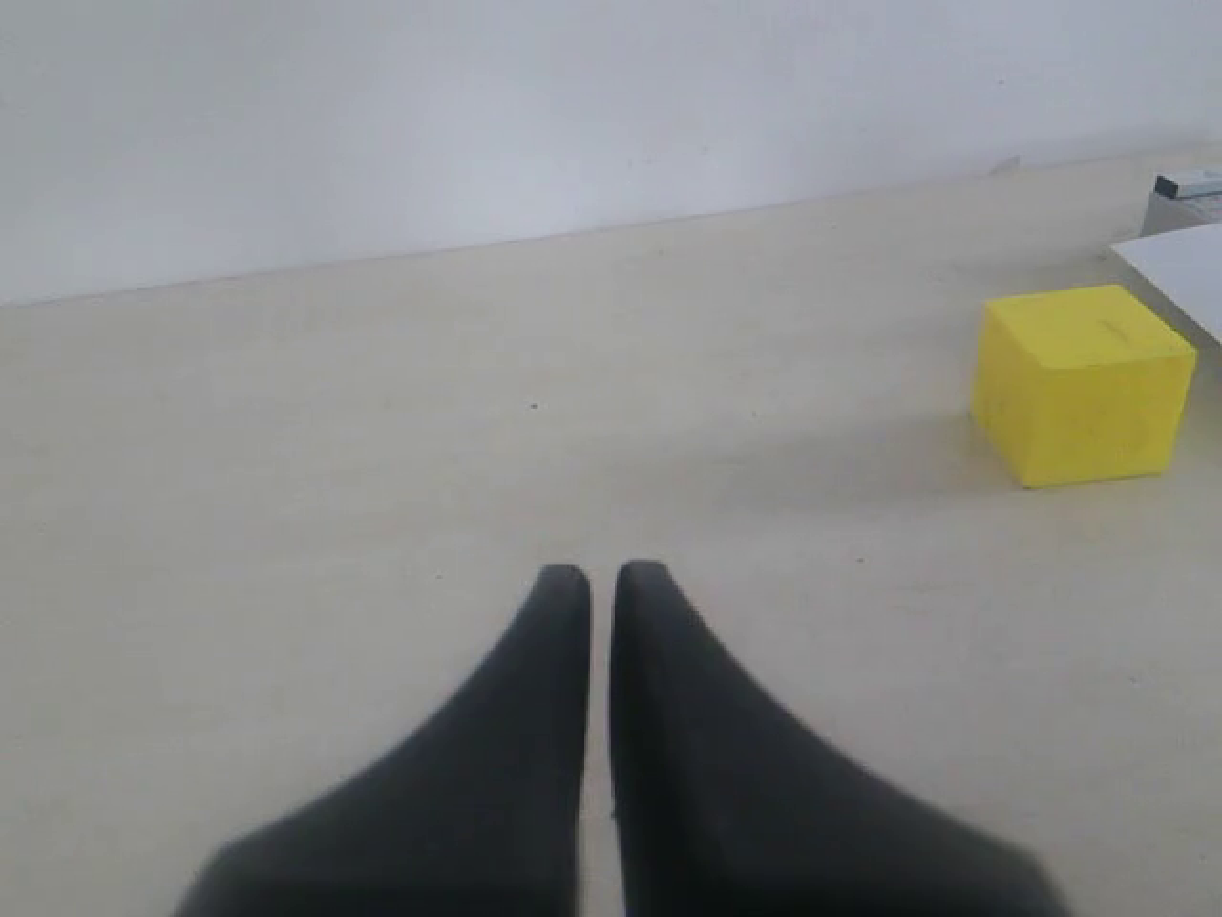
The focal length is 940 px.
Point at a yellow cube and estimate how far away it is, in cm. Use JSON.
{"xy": [1083, 383], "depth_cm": 37.0}
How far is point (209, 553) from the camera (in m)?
0.41
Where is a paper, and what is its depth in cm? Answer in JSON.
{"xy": [1182, 268], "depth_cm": 47.4}
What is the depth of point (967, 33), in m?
0.62
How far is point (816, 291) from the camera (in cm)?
56.4
